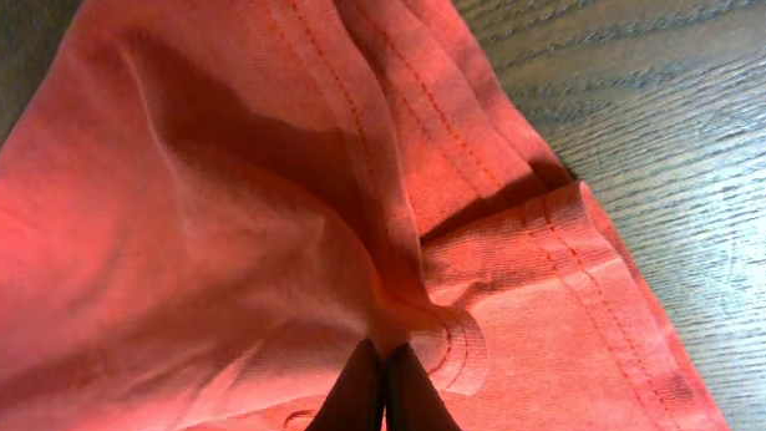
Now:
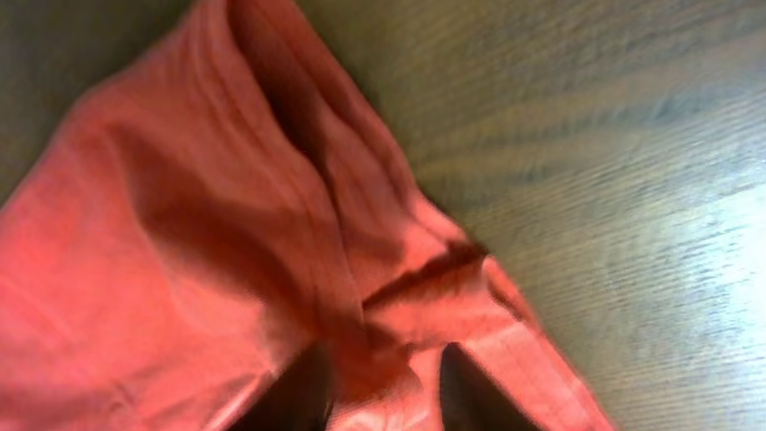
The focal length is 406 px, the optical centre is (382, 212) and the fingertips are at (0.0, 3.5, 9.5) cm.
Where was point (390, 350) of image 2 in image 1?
[453, 291]
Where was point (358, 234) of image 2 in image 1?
[421, 154]
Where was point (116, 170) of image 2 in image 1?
[133, 82]
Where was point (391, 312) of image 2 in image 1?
[457, 247]
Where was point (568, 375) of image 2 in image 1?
[660, 318]
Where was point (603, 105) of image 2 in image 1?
out of view
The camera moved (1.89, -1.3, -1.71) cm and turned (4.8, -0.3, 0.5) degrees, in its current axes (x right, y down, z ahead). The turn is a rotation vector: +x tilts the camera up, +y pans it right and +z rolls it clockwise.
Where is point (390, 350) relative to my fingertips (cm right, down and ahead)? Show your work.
In image 1: (453, 291)
Lens distortion: small
Without the rotation = (453, 291) rotated by (-4.8, 0.3, -0.5) degrees = (457, 326)
Parallax in x = 457 − 390 = 67 px
Pixels from centre = 457 − 382 = 75 px
Depth = (focal length × move right − pixels from centre × move ahead) ÷ parallax = (406 × 1.89 − 75 × (-1.71)) ÷ 67 = (767.34 − (-128.25)) ÷ 67 = 895.59 ÷ 67 = 13.4 cm
Right of the camera = (x − centre x) × depth ÷ focal length = (390 − 382) × 13.4 ÷ 406 = 0.3 cm
Down from the camera = (y − centre y) × depth ÷ focal length = (350 − 212) × 13.4 ÷ 406 = 4.6 cm
From the fingertips = (right, down, depth) − fingertips = (0.3, 4.6, 13.4) − (0.0, 3.5, 9.5) = (0.3, 1.1, 3.9) cm
Between the fingers? no
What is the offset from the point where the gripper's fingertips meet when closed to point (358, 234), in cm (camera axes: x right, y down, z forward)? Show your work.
In image 1: (421, 154)
Lens distortion: small
Without the rotation = (421, 154) rotated by (-4.8, 0.3, -0.5) degrees = (422, 188)
Parallax in x = 422 − 358 = 64 px
Pixels from centre = 422 − 382 = 40 px
Depth = (focal length × move right − pixels from centre × move ahead) ÷ parallax = (406 × 1.89 − 40 × (-1.71)) ÷ 64 = (767.34 − (-68.4)) ÷ 64 = 835.74 ÷ 64 = 13.1 cm
Right of the camera = (x − centre x) × depth ÷ focal length = (358 − 382) × 13.1 ÷ 406 = -0.8 cm
Down from the camera = (y − centre y) × depth ÷ focal length = (234 − 212) × 13.1 ÷ 406 = 0.7 cm
From the fingertips = (right, down, depth) − fingertips = (-0.8, 0.7, 13.1) − (0.0, 3.5, 9.5) = (-0.8, -2.8, 3.6) cm
Between the fingers? no
